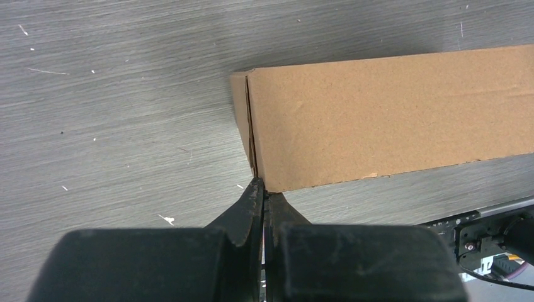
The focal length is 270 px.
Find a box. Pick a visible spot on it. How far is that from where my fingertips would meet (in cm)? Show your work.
Where the fingertips would meet: pixel (262, 185), depth ≈ 14.9 cm
Box: pixel (347, 121), depth ≈ 13.1 cm
Ahead = object depth - fingertip depth = 13.1 - 14.9 = -1.8 cm
Right of the fingertips ≈ 4.2 cm
Down from the fingertips ≈ -3.3 cm
Straight-line distance = √(ahead² + right² + down²) = √((-1.8)² + 4.2² + (-3.3)²) = 5.6 cm
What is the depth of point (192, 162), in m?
0.325
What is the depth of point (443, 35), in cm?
32.9
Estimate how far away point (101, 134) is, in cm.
29.9
